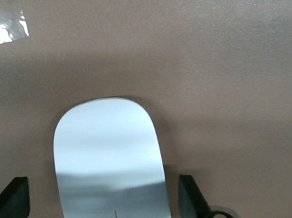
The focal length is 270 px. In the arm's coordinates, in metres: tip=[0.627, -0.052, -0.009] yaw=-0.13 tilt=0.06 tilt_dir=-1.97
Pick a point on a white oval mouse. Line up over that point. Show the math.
White oval mouse: pixel (109, 168)
Going straight down, the gripper lands at: (104, 182)
Offset right in the image ≈ 0.004 m
Offset up in the image ≈ 0.017 m
Image right, in the arm's axes = (cos(yaw), sin(yaw)) = (cos(-0.13), sin(-0.13)) = (0.992, -0.130)
Image up, in the arm's axes = (-sin(yaw), cos(yaw)) = (0.130, 0.992)
Move = offset right × image right + offset up × image up = 0.004 × (0.992, -0.130) + 0.017 × (0.130, 0.992) = (0.006, 0.016) m
Target = tip + move = (0.627, -0.052) + (0.006, 0.016) = (0.633, -0.036) m
Length of the move = √(0.006² + 0.016²) = 0.017 m
Lined up already (within 0.02 m)? 0.017 < 0.02, so yes
